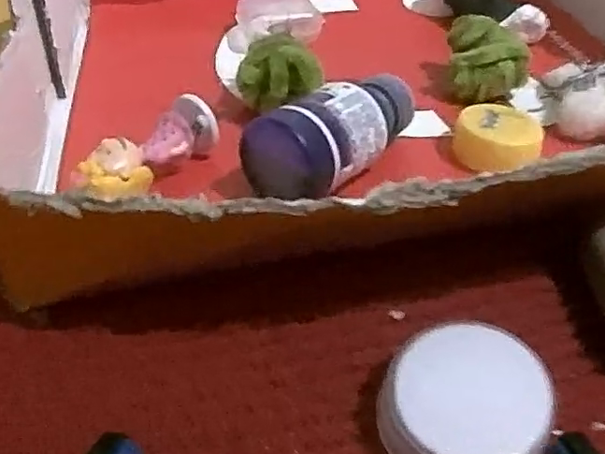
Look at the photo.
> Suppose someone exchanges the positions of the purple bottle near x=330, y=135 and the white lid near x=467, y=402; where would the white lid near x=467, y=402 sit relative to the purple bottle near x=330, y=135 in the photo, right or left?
Left
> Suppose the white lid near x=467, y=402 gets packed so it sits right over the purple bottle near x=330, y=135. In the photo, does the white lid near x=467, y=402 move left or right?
Left
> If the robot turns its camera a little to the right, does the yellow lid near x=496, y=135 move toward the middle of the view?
Yes
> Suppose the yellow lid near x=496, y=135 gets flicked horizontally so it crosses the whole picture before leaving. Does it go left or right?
Left
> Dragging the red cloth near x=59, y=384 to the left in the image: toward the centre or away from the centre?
Away from the centre
